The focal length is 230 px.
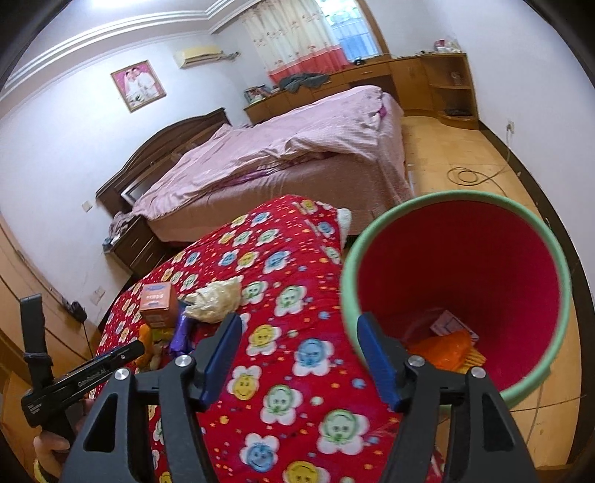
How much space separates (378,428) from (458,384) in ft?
0.324

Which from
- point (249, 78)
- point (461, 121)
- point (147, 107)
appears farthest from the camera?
point (249, 78)

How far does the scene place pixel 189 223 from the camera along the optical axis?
1404mm

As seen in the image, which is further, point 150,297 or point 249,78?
point 249,78

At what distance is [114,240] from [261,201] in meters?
1.485

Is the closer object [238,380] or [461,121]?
[238,380]

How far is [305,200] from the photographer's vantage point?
0.484 metres

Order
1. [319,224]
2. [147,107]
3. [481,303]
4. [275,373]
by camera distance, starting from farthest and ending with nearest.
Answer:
[147,107]
[319,224]
[481,303]
[275,373]

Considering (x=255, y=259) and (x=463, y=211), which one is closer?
(x=463, y=211)

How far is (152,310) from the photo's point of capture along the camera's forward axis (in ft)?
0.783

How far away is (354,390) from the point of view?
0.153 metres

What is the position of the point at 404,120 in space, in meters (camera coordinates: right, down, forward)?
(1.284, -1.678, 2.179)

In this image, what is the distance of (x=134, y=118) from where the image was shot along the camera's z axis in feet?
5.475

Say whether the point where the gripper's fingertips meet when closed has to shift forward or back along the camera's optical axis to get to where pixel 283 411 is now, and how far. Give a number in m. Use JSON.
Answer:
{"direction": "forward", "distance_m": 0.033}

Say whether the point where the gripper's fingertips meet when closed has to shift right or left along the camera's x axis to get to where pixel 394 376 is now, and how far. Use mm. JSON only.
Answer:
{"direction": "right", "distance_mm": 33}

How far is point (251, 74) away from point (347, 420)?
428.9 centimetres

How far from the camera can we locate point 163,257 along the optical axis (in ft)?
6.005

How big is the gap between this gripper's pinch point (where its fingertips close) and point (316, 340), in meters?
0.083

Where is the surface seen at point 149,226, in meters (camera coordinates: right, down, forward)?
(-1.302, -0.284, 1.682)

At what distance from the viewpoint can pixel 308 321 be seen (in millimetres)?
218

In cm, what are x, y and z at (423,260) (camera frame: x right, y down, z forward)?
(17.6, 0.3, 29.0)

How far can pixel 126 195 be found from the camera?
1.691 metres

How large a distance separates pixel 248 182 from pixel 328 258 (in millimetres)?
852

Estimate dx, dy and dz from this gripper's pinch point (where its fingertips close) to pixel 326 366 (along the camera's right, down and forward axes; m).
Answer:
(0.023, 0.055, 0.050)

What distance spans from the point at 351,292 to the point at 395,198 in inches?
27.49

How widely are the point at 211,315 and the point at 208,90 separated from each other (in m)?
3.538

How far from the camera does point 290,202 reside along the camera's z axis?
1.400 feet
